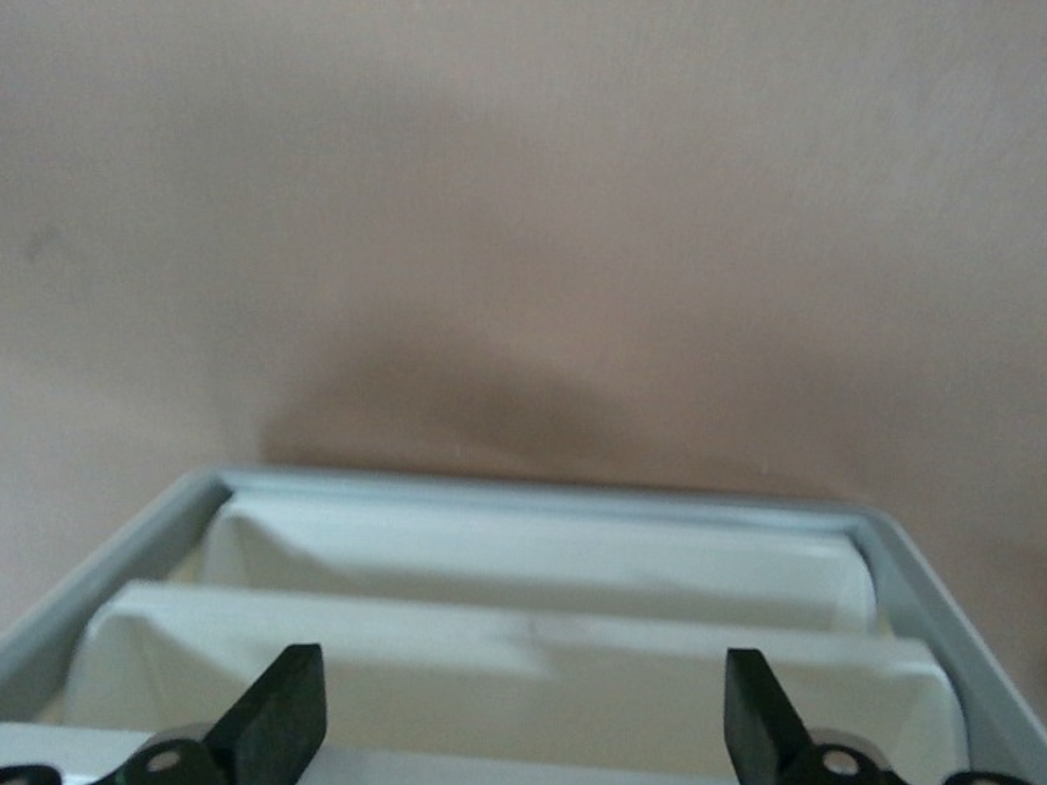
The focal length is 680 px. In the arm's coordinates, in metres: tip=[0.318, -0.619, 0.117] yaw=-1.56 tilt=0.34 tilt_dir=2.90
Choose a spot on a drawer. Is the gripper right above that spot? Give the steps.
Drawer: pixel (527, 654)
Where the gripper would land: (568, 458)
Error right in the picture: about -0.005 m
Error up in the picture: about -0.019 m
Picture right, in the arm's axes = (cos(yaw), sin(yaw)) = (cos(-1.56), sin(-1.56)) = (0.011, -1.000)
Picture up, in the arm's axes = (-sin(yaw), cos(yaw)) = (1.000, 0.011)
Move = error right * picture right + error up * picture up = -0.005 * (0.011, -1.000) + (-0.019) * (1.000, 0.011) = (-0.019, 0.005) m
New position = tip + move = (0.318, -0.619) + (-0.019, 0.005) = (0.299, -0.614) m
Distance to move = sqrt((-0.019)^2 + 0.005^2) = 0.01965 m
Lined up (within 0.02 m)? 0.01965 < 0.02, so yes
